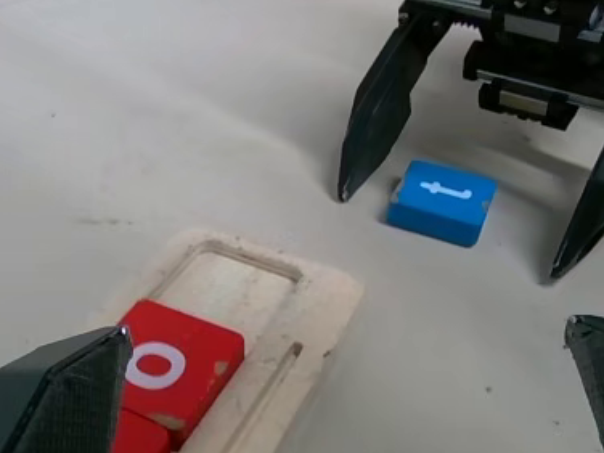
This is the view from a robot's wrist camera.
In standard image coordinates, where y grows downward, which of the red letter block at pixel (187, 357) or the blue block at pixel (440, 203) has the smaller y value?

the blue block

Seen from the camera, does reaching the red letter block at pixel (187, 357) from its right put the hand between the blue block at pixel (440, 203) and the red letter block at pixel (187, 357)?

yes

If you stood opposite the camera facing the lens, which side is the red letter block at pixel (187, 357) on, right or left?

right

